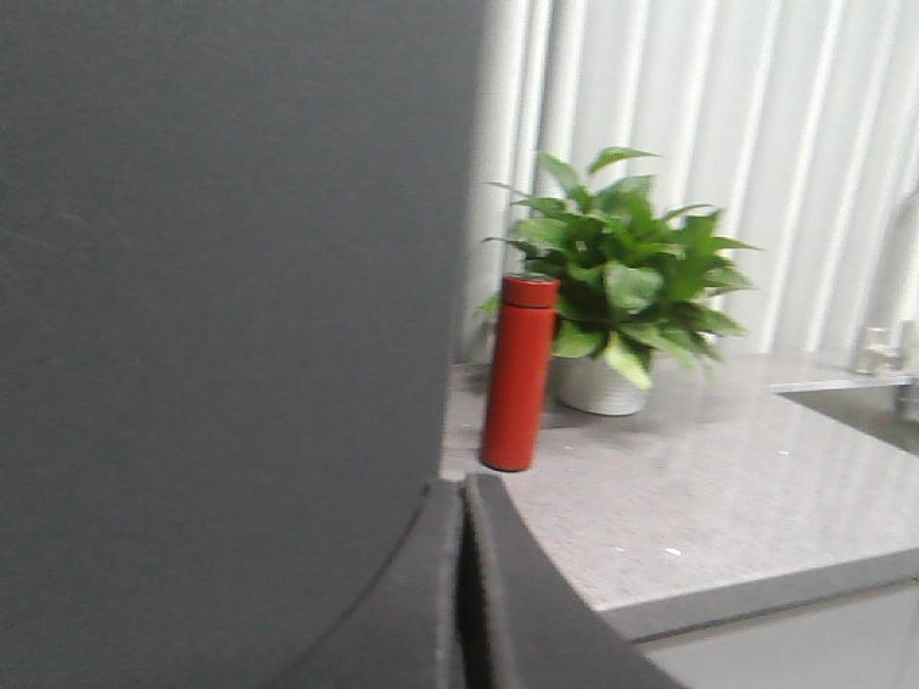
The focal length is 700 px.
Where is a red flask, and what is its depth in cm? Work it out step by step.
Location: (519, 373)
Endpoints: (506, 472), (532, 277)
Apparent span = √((532 - 506)² + (472 - 277)²) = 197 px
Physical span ≈ 22.7 cm
Distance = focal length × physical span / apparent span = 700 × 22.7 / 197 = 80.7 cm
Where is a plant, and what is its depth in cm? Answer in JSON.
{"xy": [618, 280], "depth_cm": 86.8}
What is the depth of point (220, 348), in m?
0.355
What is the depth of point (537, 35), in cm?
106.2
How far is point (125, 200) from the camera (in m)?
0.318
